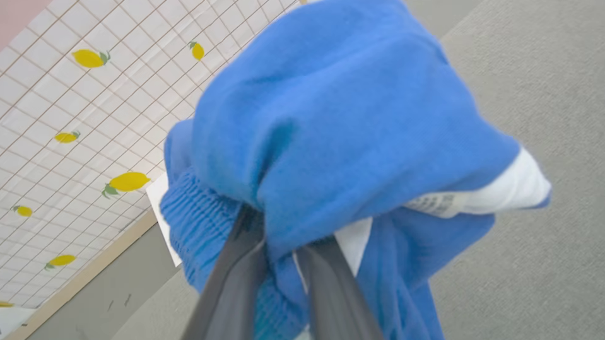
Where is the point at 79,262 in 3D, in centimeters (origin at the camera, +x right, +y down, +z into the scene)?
(-72.2, 30.1, 91.7)

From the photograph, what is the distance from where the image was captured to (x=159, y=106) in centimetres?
75.6

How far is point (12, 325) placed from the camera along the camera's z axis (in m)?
0.910

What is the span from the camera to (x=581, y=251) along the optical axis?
0.319 metres

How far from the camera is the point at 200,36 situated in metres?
0.712

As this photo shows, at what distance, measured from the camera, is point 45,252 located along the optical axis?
0.813 m

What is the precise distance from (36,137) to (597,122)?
950 millimetres

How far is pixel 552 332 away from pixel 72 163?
913 mm

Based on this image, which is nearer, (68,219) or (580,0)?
(580,0)

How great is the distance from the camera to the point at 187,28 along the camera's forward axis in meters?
0.682

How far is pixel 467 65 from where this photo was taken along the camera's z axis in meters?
0.460

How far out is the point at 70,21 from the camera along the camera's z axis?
0.537 meters

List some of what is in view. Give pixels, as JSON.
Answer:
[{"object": "ribbed waistband", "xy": [202, 219]}, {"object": "white label", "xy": [438, 204]}]

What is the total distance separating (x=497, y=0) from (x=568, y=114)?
0.769 feet

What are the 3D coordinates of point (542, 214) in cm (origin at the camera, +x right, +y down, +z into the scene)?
(24.8, 4.6, 34.3)

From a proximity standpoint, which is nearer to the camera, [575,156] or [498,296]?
[498,296]

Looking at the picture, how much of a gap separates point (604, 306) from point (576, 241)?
61 millimetres

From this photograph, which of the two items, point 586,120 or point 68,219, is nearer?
point 586,120
